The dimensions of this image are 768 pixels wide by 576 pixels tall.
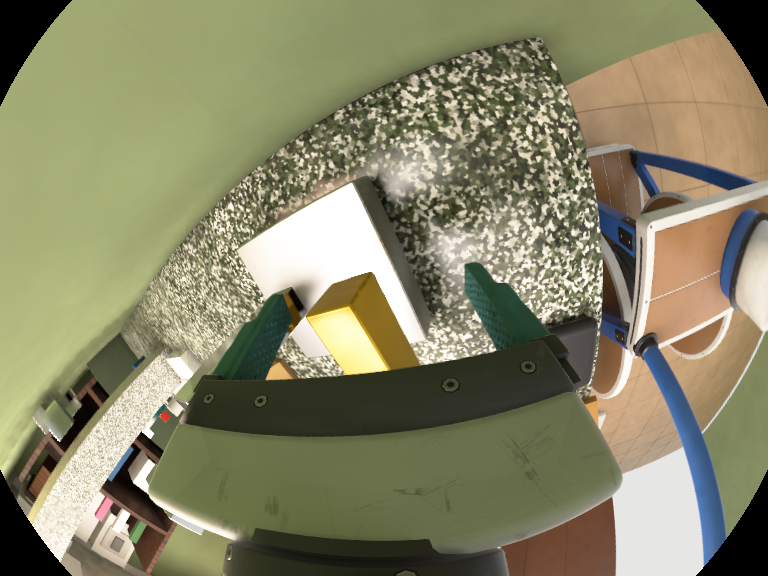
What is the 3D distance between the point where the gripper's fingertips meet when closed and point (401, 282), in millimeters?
42

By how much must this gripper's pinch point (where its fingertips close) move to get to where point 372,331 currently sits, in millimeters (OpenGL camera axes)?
(1, -18, 29)

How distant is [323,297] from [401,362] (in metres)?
0.058

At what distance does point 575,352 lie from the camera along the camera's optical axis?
0.642ft

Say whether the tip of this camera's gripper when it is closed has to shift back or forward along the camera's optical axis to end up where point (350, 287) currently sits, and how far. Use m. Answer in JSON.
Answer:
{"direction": "back", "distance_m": 0.022}

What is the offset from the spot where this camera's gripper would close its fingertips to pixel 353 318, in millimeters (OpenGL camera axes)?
(-7, -11, 36)

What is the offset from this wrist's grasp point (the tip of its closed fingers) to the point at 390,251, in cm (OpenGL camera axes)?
(1.1, 2.9, -3.2)

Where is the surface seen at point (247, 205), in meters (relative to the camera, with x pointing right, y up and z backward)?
(-0.140, 0.085, -0.228)

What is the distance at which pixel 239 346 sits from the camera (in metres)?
0.106

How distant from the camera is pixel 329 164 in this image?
0.619 feet

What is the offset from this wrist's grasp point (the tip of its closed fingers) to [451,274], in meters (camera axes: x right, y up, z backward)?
(0.064, 0.014, -0.059)

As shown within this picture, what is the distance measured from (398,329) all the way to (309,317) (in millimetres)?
54

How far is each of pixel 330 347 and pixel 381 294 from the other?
40mm

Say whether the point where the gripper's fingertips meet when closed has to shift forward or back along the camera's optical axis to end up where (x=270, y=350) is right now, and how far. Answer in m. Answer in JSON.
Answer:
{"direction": "back", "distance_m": 0.029}

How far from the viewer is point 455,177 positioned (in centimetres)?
17.1

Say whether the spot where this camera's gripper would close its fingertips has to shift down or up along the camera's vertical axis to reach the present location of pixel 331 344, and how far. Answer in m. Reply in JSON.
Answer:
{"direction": "down", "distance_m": 0.027}

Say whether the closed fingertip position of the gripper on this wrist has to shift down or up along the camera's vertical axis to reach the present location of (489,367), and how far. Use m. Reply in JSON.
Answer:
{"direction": "down", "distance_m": 0.017}

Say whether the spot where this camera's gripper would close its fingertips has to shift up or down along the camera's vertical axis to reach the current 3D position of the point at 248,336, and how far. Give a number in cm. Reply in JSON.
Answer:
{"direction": "down", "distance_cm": 2.1}

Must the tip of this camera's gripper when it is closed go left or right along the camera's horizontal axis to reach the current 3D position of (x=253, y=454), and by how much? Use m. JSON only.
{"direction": "left", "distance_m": 0.023}

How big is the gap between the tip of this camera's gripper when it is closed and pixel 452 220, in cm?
8.9
